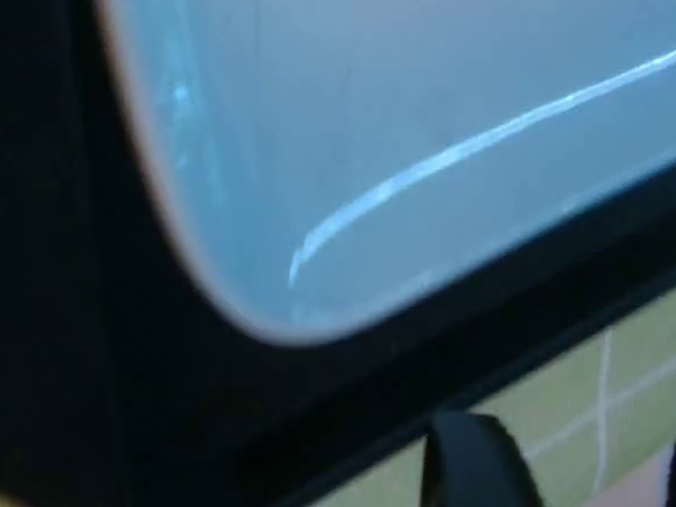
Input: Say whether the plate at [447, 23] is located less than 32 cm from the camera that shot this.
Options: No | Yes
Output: Yes
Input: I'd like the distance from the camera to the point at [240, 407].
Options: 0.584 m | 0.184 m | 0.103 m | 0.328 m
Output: 0.184 m
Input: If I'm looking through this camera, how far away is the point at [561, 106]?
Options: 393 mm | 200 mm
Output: 200 mm
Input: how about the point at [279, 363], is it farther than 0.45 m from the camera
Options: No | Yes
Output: No
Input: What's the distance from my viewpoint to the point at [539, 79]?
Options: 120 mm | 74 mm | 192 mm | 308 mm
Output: 192 mm
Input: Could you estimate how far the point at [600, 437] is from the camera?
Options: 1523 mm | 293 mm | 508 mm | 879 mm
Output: 293 mm
